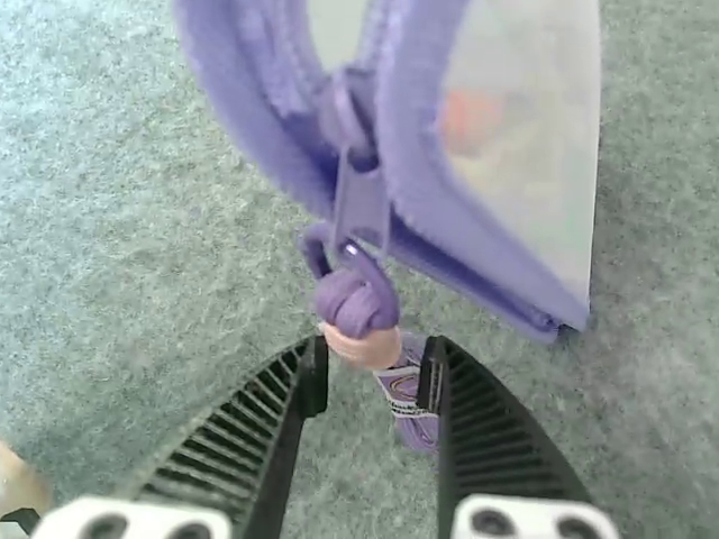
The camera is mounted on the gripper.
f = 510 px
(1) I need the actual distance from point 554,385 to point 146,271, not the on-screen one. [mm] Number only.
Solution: 197
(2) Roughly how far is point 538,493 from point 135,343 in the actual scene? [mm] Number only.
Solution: 202
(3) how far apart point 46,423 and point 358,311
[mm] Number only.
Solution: 184
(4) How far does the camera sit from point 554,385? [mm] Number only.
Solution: 211
